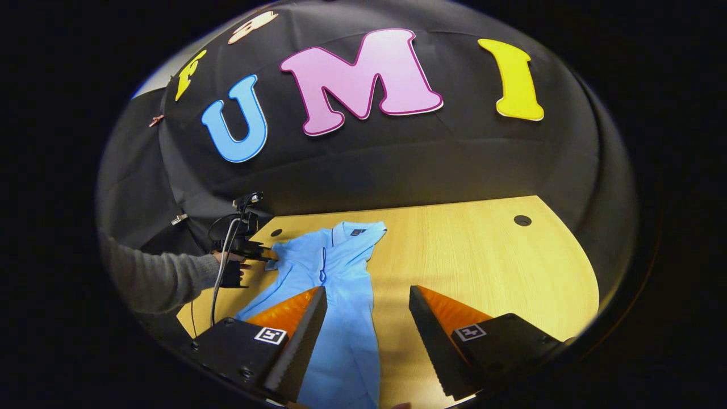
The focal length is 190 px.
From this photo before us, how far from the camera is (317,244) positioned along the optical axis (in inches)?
20.76

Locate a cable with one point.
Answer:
(217,283)

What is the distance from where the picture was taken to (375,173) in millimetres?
506

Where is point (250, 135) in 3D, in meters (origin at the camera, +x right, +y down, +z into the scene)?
(-0.353, -0.259, 0.442)

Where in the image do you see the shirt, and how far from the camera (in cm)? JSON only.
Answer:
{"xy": [341, 272], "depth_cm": 37.8}

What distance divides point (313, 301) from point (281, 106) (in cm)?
51.5

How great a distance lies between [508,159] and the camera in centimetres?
36.9

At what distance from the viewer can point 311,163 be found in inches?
20.06

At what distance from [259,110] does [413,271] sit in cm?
61.8

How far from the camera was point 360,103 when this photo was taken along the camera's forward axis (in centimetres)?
36.4

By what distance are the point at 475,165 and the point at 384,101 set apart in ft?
0.982

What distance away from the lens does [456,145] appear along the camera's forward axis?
1.299 feet

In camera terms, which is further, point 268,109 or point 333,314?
point 268,109

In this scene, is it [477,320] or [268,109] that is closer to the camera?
[477,320]

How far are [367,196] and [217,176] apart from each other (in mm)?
667

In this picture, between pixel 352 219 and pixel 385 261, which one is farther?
pixel 352 219

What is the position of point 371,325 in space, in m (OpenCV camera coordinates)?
(0.012, 0.220, 0.245)

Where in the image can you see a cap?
[522, 220]

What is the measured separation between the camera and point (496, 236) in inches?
13.19

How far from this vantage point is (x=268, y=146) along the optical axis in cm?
47.8
